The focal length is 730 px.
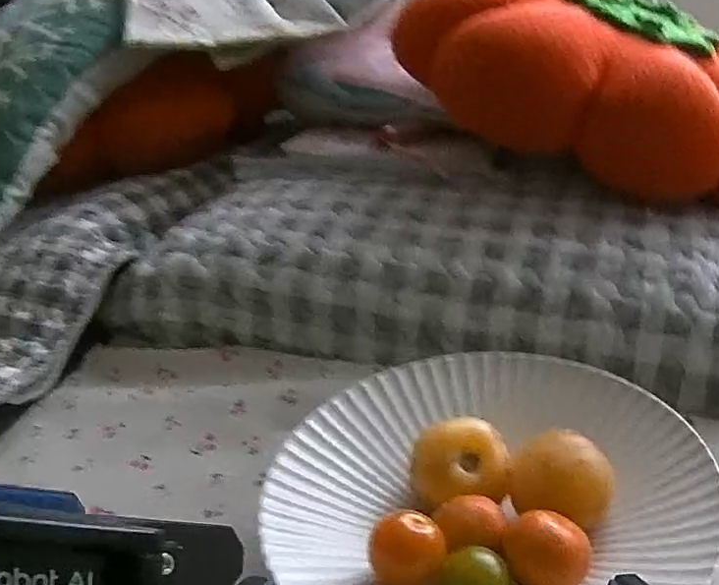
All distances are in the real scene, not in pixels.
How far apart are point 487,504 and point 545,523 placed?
0.099 feet

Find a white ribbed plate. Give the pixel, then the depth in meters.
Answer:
[329,460], 0.362 meters

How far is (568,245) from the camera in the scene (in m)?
0.473

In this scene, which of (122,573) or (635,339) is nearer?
(122,573)

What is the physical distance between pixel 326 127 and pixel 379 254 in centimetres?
26.4

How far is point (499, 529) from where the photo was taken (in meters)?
0.301

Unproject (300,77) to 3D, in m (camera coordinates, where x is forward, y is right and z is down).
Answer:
(0.730, -0.064, -0.222)

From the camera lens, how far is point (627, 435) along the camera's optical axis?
1.158 feet

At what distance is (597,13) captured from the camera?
0.552 metres

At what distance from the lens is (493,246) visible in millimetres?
484

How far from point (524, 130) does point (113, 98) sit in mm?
399

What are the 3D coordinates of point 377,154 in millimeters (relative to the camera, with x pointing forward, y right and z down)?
(634, 14, -121)

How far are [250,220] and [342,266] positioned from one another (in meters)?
0.099

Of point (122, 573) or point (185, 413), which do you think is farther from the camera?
point (185, 413)

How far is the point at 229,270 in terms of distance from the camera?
516mm

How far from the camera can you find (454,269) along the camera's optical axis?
0.473m

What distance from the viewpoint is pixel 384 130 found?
660mm
